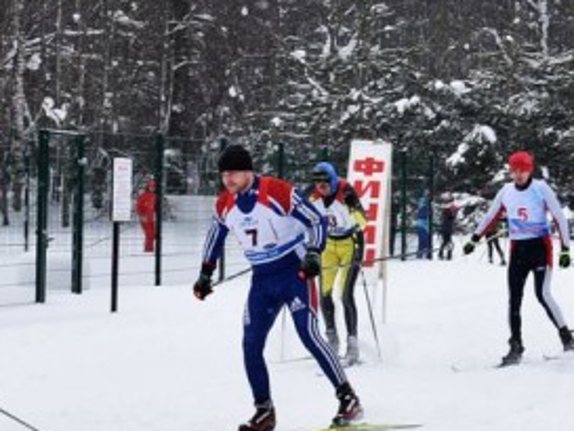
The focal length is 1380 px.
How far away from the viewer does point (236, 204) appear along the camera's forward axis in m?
8.59

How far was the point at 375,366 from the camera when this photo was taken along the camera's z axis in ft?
40.1

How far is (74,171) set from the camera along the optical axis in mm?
17875

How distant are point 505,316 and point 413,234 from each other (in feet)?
49.5

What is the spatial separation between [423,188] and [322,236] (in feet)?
71.3

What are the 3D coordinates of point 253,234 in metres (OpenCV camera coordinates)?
(-0.21, 0.12, 8.57)

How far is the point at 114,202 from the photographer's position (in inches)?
667

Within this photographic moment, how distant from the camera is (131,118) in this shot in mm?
41407

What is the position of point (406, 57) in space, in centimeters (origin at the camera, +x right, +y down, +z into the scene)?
(293, -385, 3398)

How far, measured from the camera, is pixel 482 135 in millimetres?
31876

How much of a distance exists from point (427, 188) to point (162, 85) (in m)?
11.2

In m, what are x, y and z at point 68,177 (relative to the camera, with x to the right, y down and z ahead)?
(-2.80, -0.48, 17.95)

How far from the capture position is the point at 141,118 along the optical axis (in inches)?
1673

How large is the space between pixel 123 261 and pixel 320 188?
7.45 meters

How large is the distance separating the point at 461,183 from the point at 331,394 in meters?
22.5

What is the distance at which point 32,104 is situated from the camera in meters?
35.7

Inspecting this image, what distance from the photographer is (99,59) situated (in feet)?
122
